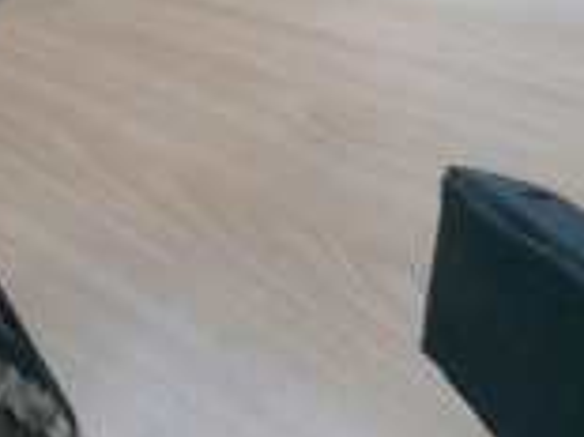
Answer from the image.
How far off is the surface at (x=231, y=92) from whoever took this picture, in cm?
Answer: 34.3 centimeters
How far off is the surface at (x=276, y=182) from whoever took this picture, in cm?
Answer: 30.8 centimeters
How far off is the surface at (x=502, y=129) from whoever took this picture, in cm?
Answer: 31.8 centimeters
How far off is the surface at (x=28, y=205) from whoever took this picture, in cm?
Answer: 30.8 centimeters
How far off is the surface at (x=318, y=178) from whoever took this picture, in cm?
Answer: 30.7 centimeters
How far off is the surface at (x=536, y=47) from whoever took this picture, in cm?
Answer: 34.7 centimeters
